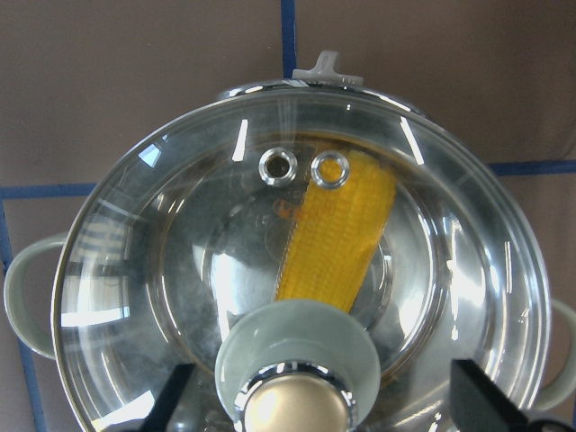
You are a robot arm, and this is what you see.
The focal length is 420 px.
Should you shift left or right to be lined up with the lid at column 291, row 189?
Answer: Left.
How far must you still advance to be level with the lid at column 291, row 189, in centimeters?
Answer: Approximately 8.8 cm.
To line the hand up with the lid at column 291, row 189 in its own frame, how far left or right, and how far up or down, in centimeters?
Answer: Left: 1.2 cm and up: 6.6 cm.
